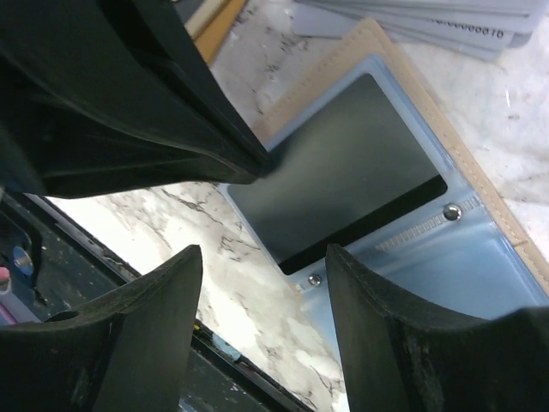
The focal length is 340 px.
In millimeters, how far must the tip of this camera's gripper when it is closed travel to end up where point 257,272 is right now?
46

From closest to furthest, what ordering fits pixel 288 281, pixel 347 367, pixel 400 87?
pixel 347 367, pixel 400 87, pixel 288 281

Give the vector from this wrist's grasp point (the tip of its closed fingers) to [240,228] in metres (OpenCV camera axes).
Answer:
(-0.014, -0.008, 0.039)

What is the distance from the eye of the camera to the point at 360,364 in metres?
0.09

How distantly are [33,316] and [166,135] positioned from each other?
38.8cm

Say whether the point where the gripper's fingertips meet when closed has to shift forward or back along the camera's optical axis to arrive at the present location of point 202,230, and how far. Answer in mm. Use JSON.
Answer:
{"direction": "forward", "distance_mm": 54}

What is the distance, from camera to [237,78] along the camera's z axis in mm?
162

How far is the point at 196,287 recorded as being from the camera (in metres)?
0.13

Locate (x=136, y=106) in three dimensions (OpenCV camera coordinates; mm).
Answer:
(-32, -23, 76)

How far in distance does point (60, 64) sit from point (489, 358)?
0.07 meters

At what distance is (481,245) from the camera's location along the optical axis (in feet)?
0.40

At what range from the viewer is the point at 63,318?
7.4 cm

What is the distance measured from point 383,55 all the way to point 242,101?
0.07m

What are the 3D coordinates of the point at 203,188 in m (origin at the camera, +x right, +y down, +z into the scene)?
(-0.042, -0.011, 0.192)

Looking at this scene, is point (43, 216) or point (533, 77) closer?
point (533, 77)

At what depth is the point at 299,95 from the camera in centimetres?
14.9

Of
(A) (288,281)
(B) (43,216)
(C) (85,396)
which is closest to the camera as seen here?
(C) (85,396)

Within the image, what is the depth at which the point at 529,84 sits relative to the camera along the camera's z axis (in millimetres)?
110

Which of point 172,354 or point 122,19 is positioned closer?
point 122,19

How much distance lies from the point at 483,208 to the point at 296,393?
0.15 m

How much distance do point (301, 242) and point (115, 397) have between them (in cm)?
10.2

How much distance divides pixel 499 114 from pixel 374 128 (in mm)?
42

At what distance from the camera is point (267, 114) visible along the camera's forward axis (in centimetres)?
16.0

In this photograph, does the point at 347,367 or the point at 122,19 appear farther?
the point at 347,367

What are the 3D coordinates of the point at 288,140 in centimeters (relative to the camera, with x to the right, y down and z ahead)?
(0.5, -2.9, 14.7)

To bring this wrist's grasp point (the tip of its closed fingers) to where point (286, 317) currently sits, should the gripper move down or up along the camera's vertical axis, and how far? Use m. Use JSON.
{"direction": "down", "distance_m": 0.042}

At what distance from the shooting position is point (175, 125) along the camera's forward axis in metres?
0.09
